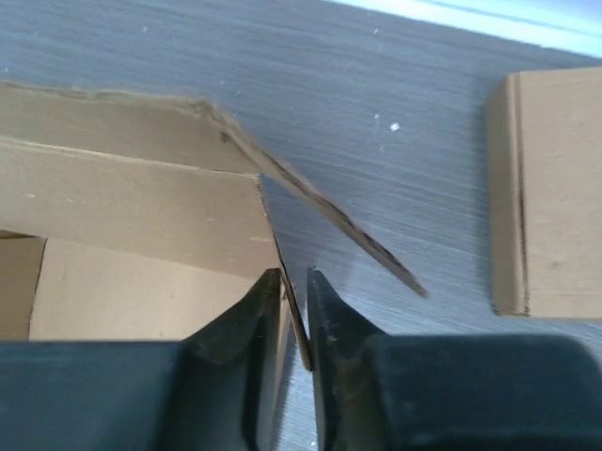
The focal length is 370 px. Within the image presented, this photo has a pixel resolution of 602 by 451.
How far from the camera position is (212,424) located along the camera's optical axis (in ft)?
0.16

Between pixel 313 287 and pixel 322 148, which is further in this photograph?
pixel 322 148

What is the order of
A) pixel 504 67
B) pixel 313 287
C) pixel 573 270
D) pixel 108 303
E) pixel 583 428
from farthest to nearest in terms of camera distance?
pixel 108 303
pixel 504 67
pixel 573 270
pixel 313 287
pixel 583 428

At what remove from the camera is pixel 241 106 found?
0.37 meters

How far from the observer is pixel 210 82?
1.239 feet

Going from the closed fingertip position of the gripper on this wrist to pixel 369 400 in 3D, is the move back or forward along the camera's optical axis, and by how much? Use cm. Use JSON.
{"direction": "back", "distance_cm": 11.4}

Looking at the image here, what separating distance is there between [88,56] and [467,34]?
392mm

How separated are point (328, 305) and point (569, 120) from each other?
27.1 centimetres

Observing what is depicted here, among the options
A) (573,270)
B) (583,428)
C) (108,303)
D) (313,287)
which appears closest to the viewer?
(583,428)

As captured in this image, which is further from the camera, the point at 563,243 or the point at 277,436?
the point at 277,436

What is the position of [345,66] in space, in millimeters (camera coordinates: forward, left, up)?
(357, -48, 159)

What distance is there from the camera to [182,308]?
13.88 inches

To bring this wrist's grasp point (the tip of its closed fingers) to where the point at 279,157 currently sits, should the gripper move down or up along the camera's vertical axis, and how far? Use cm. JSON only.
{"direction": "up", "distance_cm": 8.9}

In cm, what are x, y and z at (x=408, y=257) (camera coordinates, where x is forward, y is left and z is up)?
(33.8, -10.3, -2.6)

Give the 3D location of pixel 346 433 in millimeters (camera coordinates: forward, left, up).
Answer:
(52, -7, -29)

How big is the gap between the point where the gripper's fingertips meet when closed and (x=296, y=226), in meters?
0.21

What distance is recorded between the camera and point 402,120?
0.35 m

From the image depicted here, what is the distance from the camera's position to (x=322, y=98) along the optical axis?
35.9 cm

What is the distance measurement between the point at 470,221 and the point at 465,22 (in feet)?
0.61

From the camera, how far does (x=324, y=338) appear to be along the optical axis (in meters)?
0.08

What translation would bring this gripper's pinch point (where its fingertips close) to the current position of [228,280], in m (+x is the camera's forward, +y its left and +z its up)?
(0.198, 0.062, -0.030)

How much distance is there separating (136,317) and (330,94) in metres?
0.29

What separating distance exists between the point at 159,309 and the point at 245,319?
0.30 meters

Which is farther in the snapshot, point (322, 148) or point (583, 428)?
point (322, 148)

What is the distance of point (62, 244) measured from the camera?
376 millimetres

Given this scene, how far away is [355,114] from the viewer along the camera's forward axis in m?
0.35

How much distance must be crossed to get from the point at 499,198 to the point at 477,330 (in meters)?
0.12
